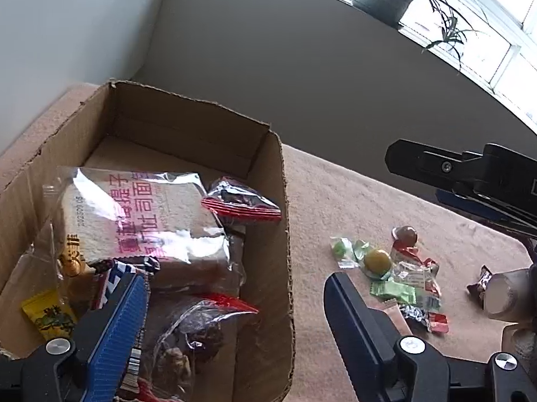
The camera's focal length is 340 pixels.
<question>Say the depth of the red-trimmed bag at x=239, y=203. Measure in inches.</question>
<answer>9.3</answer>
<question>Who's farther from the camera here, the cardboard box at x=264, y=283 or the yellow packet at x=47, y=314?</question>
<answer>cardboard box</answer>
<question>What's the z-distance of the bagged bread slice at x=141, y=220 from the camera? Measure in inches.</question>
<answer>8.3</answer>
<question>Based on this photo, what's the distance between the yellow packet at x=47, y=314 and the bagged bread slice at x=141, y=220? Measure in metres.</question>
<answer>0.084</answer>
